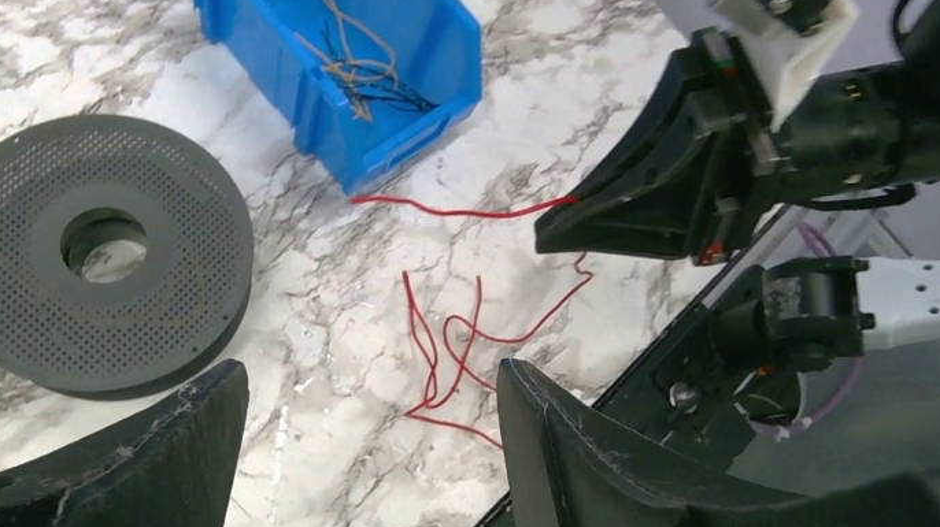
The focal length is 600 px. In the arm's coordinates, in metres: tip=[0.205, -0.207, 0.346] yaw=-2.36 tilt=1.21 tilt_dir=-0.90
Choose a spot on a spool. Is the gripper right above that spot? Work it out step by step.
Spool: at (93, 252)
Going straight down, the gripper lands at: (276, 456)
Offset right in the picture ≈ -0.148 m
Offset up in the picture ≈ 0.149 m
Picture right, in the arm's axes = (cos(yaw), sin(yaw)) = (cos(-2.36), sin(-2.36)) = (-0.710, -0.704)
Picture up, in the arm's axes = (-sin(yaw), cos(yaw)) = (0.704, -0.710)
Move = offset right × picture right + offset up × picture up = -0.148 × (-0.710, -0.704) + 0.149 × (0.704, -0.710) = (0.210, -0.002) m
New position = tip + move = (0.205, -0.207) + (0.210, -0.002) = (0.415, -0.209) m
Length of the move = √(0.210² + (-0.002)²) = 0.210 m
Lined up (within 0.02 m)? 0.210 ≥ 0.02, so no
